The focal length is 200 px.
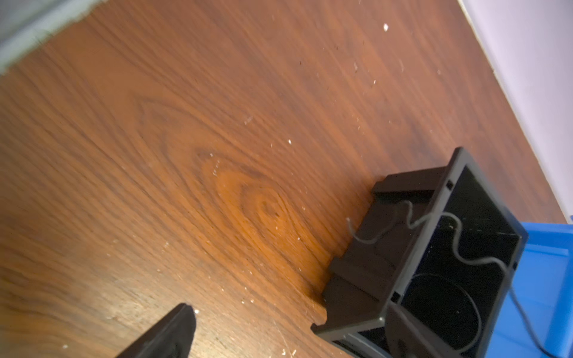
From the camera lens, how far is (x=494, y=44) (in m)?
0.315

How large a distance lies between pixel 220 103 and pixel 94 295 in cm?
16.4

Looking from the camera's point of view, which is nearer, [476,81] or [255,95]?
[255,95]

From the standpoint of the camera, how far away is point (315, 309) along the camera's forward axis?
0.660 feet

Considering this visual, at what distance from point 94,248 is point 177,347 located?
11.4 centimetres

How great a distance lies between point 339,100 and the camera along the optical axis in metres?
0.217

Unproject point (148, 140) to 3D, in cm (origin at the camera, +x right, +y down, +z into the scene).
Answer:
(-10.7, -3.9, 15.5)

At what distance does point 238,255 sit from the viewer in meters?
0.177

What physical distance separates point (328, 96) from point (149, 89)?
161 mm

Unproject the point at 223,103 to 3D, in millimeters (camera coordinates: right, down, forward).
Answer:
(-56, -74, 175)

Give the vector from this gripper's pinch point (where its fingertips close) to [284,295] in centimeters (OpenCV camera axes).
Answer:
(-0.2, 3.9, 9.6)

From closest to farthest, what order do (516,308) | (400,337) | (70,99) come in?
(400,337)
(70,99)
(516,308)

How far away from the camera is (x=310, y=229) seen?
0.201 m

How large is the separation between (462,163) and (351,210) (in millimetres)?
99

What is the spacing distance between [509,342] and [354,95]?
0.809 feet

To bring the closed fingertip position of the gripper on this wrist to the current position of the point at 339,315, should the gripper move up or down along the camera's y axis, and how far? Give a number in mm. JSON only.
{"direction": "down", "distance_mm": 42}

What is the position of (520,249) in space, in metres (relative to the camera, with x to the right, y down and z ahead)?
(0.213, 0.046, 0.182)

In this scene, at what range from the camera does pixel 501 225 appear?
186 mm

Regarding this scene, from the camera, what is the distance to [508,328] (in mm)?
166

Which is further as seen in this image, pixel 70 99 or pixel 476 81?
pixel 476 81

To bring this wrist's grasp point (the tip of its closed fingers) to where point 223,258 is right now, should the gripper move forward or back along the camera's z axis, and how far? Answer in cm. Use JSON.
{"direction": "forward", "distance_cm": 7.7}

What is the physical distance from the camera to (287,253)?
19.2cm

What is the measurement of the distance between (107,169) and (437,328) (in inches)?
12.18

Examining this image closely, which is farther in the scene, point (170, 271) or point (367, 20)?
point (367, 20)

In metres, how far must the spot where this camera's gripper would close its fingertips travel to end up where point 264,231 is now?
0.094

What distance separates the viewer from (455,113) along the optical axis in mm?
287

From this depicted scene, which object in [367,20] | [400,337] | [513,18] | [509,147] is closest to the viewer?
[400,337]
